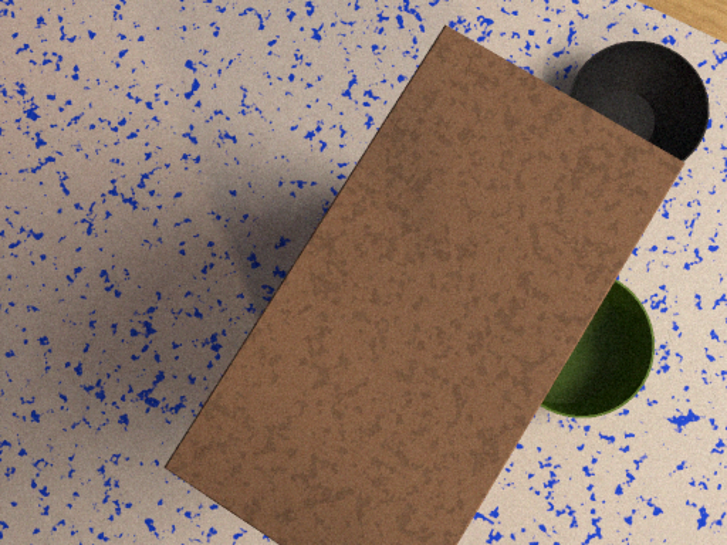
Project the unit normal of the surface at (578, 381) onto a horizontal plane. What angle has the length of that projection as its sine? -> roughly 0°
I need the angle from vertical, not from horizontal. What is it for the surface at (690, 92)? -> roughly 37°
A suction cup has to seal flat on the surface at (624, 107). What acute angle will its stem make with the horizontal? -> roughly 90°
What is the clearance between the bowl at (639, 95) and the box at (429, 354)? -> roughly 7.4 cm
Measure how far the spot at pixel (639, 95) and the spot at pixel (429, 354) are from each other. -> roughly 34.4 cm
